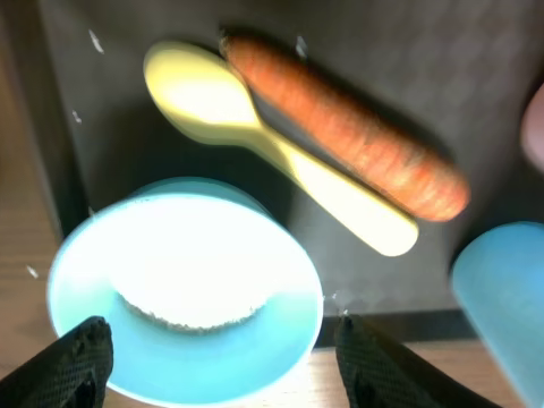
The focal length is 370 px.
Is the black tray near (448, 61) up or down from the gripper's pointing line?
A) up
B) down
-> A) up
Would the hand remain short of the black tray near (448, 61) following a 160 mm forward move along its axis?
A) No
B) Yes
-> A) No
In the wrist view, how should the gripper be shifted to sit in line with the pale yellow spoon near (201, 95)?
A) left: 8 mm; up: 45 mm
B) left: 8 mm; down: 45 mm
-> A) left: 8 mm; up: 45 mm
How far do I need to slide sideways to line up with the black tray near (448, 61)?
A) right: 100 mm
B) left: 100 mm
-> A) right: 100 mm
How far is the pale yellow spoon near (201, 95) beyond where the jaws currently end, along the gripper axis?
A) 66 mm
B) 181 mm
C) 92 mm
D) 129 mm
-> C) 92 mm
